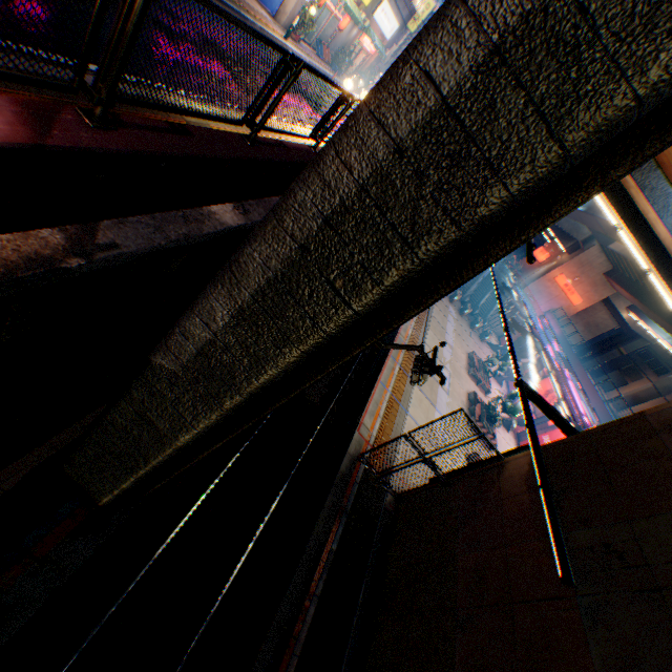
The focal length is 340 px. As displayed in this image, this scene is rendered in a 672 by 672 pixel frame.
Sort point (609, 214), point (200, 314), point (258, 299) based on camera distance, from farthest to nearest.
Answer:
point (609, 214), point (200, 314), point (258, 299)

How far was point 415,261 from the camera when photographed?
2.88 meters

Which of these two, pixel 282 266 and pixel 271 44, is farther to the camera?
pixel 271 44

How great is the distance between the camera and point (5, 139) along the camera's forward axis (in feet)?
7.58

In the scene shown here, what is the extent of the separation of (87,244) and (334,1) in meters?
29.4

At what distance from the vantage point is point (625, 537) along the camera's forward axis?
24.9 ft

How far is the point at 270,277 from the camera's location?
3412 millimetres

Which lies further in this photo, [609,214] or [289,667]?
[609,214]

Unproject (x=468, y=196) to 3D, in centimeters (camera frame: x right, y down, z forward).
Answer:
(100, -105, 254)

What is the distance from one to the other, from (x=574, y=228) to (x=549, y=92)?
4744cm

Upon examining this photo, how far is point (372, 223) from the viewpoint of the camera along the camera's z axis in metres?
2.85

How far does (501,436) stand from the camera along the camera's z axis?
27.4 meters

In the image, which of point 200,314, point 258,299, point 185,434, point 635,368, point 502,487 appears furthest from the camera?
point 635,368

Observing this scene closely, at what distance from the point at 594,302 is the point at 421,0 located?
3951cm

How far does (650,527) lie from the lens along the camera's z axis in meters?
7.40

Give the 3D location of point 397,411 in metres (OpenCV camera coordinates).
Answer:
(3.29, 4.03, 18.02)

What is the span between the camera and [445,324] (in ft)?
108

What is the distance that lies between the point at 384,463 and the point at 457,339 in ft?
69.5

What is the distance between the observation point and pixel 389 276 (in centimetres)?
300

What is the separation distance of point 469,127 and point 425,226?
2.34 ft

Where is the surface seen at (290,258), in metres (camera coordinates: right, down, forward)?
(-0.44, -0.75, 3.25)

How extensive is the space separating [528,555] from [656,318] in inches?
1237

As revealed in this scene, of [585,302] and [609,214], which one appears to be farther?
[585,302]
